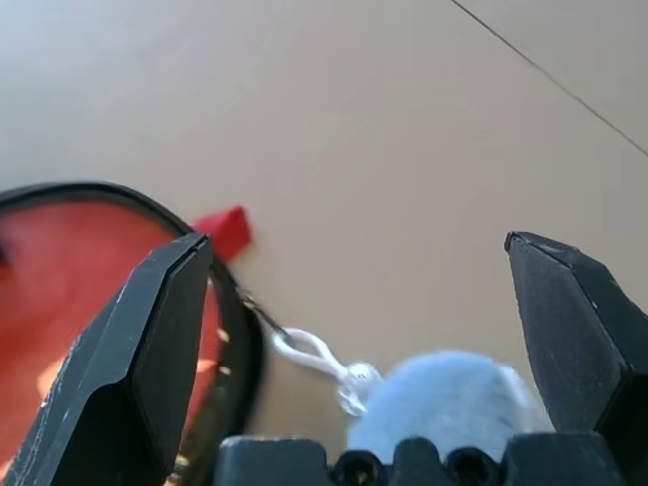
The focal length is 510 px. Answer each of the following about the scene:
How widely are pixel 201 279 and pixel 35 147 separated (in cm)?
22.3

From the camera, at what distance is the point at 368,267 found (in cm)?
27.3

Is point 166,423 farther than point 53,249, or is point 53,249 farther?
point 53,249

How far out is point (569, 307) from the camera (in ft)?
0.302

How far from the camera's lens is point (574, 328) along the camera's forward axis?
9.0 centimetres

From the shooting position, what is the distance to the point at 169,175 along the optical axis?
0.285 m

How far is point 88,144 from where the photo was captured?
28.9cm

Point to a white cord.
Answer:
[314,357]

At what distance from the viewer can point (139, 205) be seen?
0.258 meters

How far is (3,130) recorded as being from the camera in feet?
0.937

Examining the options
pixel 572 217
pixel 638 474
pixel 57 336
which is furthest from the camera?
pixel 572 217

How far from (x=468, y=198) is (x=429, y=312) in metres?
0.084

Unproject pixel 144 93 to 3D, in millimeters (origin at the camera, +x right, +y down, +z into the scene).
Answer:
(-113, -94, 317)

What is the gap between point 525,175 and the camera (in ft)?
1.069

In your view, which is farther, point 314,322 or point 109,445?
point 314,322

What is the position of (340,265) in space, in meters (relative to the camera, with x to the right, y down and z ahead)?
(0.009, 0.011, 0.271)

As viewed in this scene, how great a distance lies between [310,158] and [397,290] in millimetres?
97

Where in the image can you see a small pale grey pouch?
(449,398)

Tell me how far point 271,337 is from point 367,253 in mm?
71
